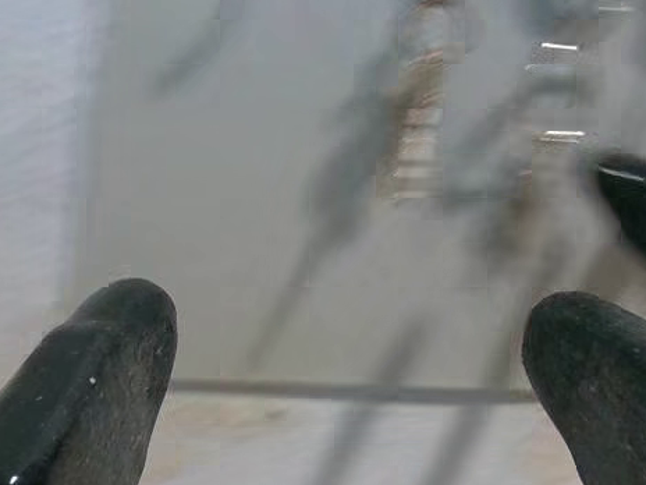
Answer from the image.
pixel (421, 21) or pixel (618, 414) nearer to camera
Answer: pixel (618, 414)
Compute the depth of pixel (437, 57) in camera coordinates. Answer in inches.
Answer: roughly 8.4 inches
Which one is deeper in the image, pixel (435, 278) or pixel (273, 120)?
Answer: pixel (435, 278)
